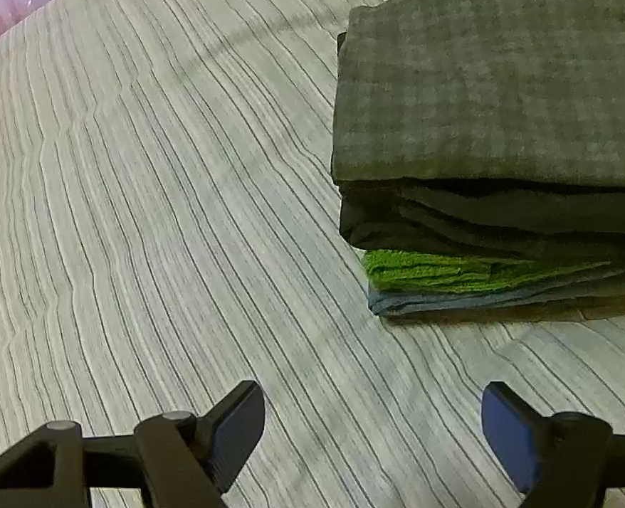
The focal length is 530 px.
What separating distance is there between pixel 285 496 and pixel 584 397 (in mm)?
232

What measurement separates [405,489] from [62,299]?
380 millimetres

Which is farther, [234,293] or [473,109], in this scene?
[234,293]

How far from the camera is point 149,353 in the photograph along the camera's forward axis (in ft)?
1.472

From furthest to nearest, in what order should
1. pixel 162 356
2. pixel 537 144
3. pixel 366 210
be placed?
pixel 162 356
pixel 366 210
pixel 537 144

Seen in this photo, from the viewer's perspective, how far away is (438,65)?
0.307 m

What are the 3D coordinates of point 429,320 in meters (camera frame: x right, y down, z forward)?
(0.094, 0.054, 0.421)

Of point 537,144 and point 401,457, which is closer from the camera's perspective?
point 537,144

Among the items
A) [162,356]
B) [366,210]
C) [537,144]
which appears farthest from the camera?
[162,356]

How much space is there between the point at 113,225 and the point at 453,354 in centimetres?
36.9

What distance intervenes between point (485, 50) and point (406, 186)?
11.2 cm

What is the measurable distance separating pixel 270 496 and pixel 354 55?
312 millimetres

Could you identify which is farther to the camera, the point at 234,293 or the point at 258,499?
the point at 234,293

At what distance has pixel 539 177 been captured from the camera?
27.1 centimetres

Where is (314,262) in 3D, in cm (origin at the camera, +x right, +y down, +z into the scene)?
(0.2, 0.8, 46.2)

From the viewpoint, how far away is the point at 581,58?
11.78 inches

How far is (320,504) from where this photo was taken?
355 millimetres

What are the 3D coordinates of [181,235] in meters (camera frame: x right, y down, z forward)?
(-0.130, -0.019, 0.513)

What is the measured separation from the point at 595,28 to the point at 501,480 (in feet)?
1.073

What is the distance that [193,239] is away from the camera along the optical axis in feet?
1.662

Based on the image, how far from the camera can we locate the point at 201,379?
1.406 ft

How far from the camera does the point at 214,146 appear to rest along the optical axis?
1.849 feet

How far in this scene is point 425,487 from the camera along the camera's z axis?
34.5 centimetres
